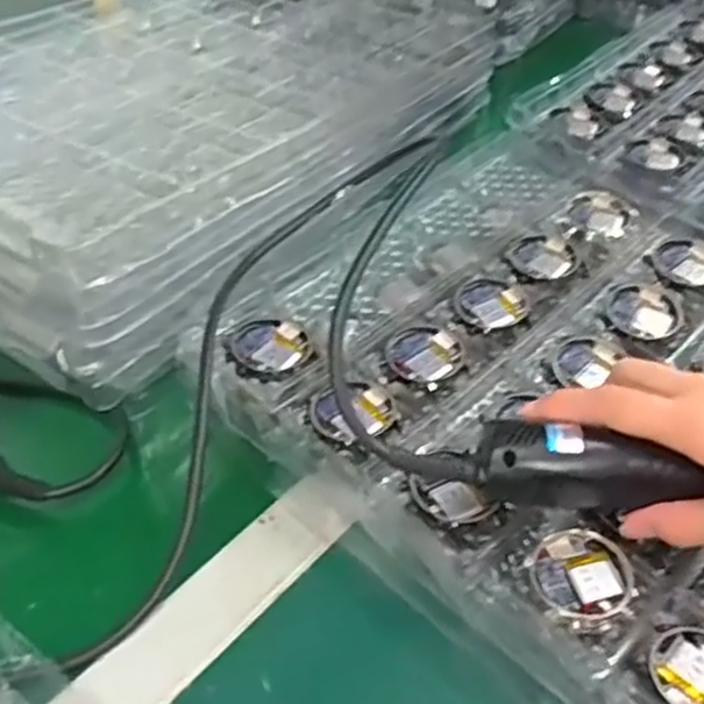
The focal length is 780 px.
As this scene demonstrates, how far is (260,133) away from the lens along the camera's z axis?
0.533m

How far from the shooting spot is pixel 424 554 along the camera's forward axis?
14.43 inches

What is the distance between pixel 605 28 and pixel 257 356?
0.669 m

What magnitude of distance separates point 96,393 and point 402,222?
22.8 centimetres

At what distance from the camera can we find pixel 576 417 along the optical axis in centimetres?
35.2

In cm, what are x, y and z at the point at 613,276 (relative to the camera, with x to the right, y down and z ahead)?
(16.8, -4.9, 48.5)

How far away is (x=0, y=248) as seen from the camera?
421 mm

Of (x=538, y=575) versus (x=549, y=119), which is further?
(x=549, y=119)

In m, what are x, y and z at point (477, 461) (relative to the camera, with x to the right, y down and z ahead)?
(0.057, 0.049, 0.348)

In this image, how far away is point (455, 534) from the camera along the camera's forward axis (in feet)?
1.192

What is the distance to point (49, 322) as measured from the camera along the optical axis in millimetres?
437

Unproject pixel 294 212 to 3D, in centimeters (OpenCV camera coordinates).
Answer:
(-3.7, -9.3, 52.3)

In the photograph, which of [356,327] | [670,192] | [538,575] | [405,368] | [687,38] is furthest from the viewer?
[687,38]

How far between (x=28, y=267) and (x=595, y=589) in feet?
1.051

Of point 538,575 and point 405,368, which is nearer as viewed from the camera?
point 538,575

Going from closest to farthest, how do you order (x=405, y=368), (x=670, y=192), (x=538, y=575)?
(x=538, y=575) < (x=405, y=368) < (x=670, y=192)

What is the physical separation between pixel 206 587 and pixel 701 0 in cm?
76.9

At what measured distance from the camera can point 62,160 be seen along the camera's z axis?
504mm

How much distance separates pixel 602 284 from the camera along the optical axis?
483 mm

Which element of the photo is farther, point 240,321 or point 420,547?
point 240,321

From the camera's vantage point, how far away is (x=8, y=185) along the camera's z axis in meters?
0.479

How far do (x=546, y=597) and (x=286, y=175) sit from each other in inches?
12.52

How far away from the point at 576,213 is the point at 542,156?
8.1 centimetres
